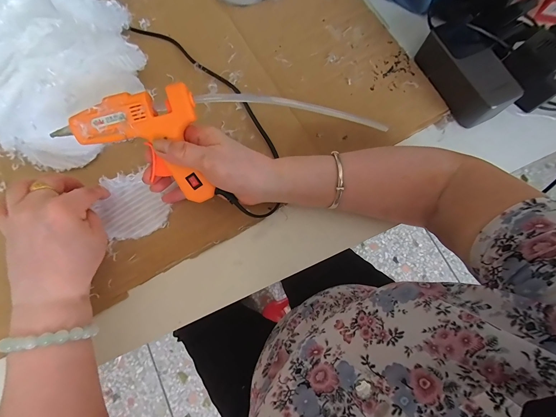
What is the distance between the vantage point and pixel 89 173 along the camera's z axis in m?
0.33

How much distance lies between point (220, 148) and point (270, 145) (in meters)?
0.10

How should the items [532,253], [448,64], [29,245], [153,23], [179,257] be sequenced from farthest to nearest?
1. [153,23]
2. [448,64]
3. [179,257]
4. [29,245]
5. [532,253]

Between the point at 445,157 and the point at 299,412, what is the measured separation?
0.882ft

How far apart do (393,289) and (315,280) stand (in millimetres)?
298

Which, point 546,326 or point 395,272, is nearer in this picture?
point 546,326

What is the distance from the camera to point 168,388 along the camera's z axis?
97.7 centimetres

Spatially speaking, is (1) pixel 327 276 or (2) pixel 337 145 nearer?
(2) pixel 337 145

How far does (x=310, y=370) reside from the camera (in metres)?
0.25

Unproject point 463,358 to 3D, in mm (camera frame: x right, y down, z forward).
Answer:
(127, 103, 189)

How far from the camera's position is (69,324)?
22.4 centimetres

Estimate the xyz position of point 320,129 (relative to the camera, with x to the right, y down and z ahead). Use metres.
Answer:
(0.054, -0.101, 0.352)

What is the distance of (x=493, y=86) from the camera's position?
13.23 inches

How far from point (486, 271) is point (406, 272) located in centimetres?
95.9

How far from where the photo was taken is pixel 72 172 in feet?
1.07

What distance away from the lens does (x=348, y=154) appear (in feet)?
0.94

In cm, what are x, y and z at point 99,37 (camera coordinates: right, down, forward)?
(-21.3, -20.4, 32.8)

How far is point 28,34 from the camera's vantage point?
29.1 cm

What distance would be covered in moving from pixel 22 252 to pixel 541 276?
1.297 ft

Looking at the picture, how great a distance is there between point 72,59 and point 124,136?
137 millimetres

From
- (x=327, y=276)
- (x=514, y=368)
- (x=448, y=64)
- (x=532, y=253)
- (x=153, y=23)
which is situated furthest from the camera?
(x=327, y=276)

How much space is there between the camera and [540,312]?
0.585ft

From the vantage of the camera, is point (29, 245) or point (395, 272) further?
point (395, 272)
